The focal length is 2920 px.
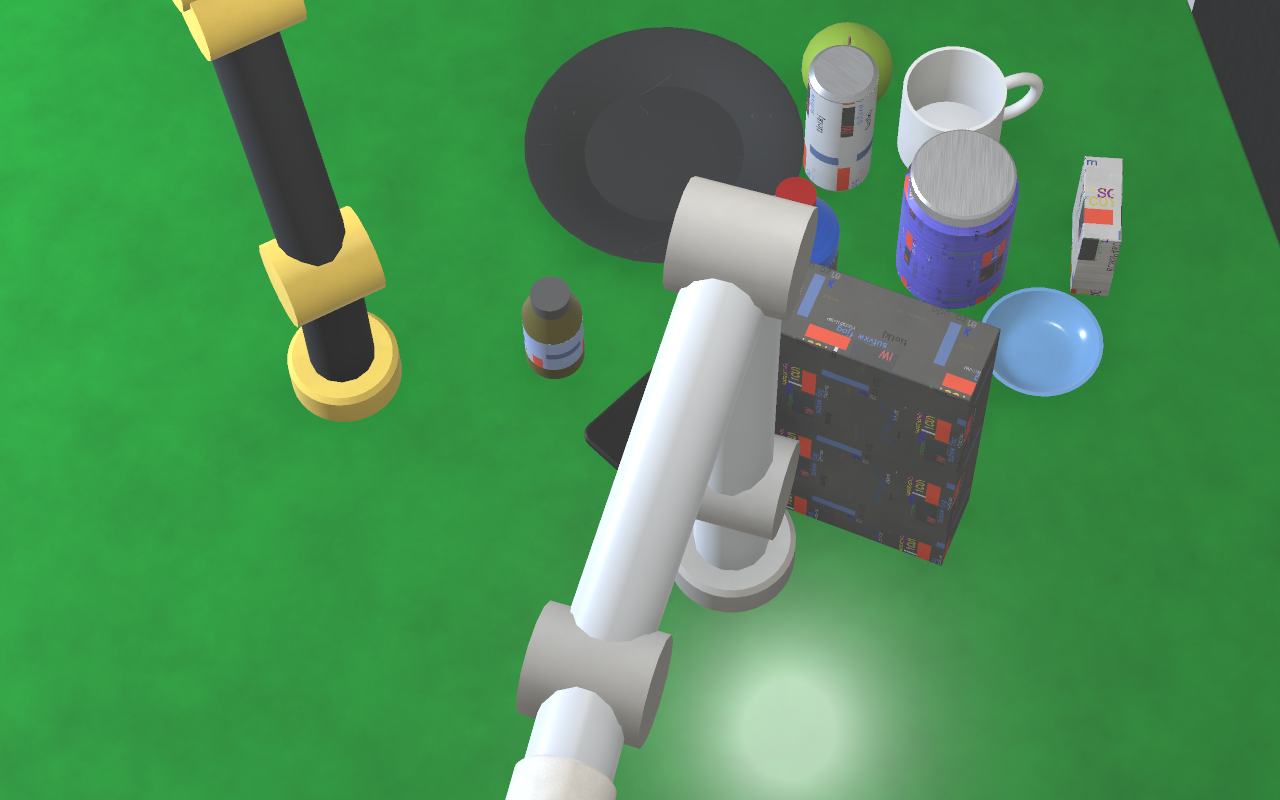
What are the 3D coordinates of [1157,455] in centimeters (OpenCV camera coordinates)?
(39.0, 4.2, 220.0)

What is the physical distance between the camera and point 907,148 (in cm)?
230.2

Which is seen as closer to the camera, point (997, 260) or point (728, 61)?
point (997, 260)

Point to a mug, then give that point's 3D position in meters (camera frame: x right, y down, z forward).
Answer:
(957, 97), at (0.254, -0.242, 2.340)

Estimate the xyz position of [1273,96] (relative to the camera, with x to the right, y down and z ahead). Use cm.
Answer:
(58.4, -28.0, 269.1)

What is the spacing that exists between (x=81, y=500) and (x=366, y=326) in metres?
0.256

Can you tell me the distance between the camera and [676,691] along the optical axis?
211.9 centimetres

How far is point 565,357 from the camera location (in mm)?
2213

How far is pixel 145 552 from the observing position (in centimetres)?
217.8

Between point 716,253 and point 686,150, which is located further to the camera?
point 686,150

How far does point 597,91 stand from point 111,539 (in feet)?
1.745

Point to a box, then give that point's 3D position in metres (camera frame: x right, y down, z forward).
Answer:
(882, 410), at (0.165, 0.007, 1.990)

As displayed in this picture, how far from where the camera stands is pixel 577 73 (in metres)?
2.352

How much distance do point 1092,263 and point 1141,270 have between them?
0.229 feet

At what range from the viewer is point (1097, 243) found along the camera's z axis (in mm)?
2197

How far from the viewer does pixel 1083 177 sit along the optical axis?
2225 mm

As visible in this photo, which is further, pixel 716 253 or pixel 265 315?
pixel 265 315

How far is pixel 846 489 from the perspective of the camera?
6.943 ft

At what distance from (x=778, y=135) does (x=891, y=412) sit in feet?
1.332
